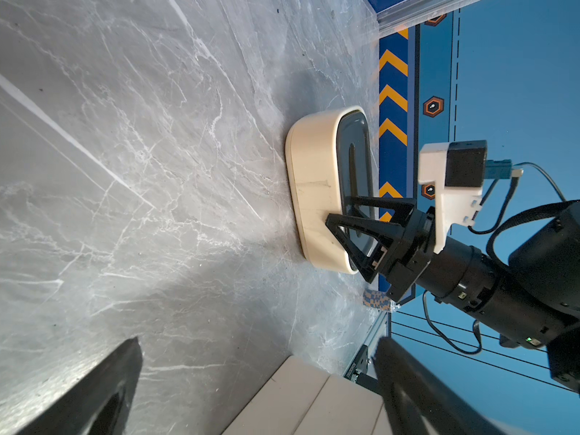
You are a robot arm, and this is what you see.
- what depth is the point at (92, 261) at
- From the lens, the point at (92, 261) is about 141 millimetres away.
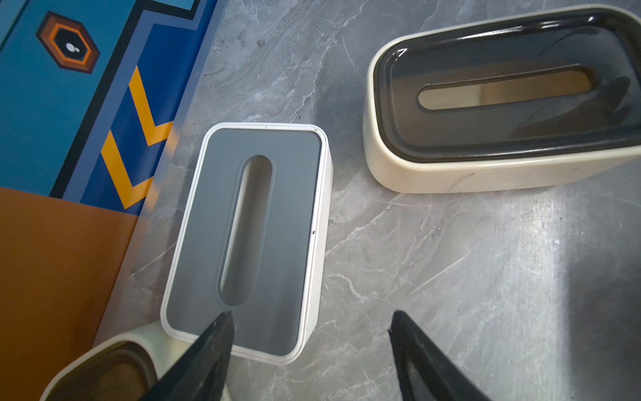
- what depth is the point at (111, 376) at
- From the lens, the point at (111, 376) is about 172 millimetres away.
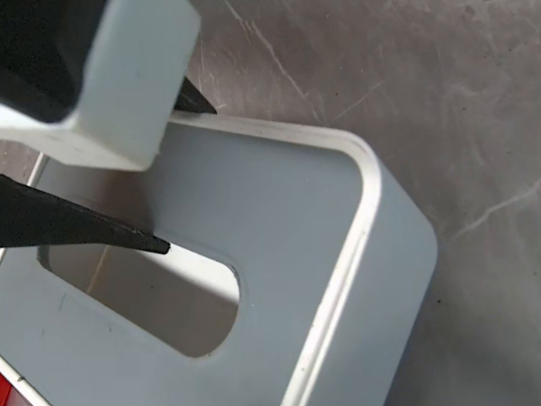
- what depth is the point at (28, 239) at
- From the lens, the point at (28, 239) is about 152 millimetres away.
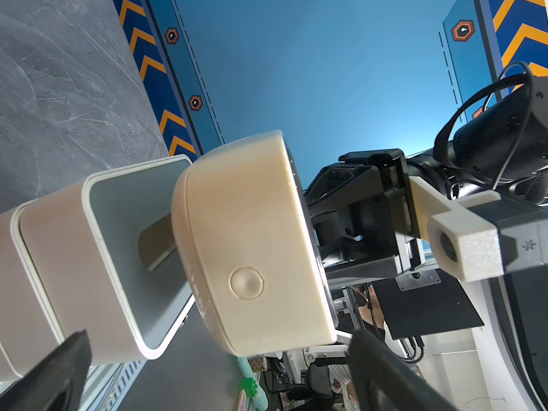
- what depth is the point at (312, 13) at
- From the lens, the point at (312, 13) is about 706 millimetres away.
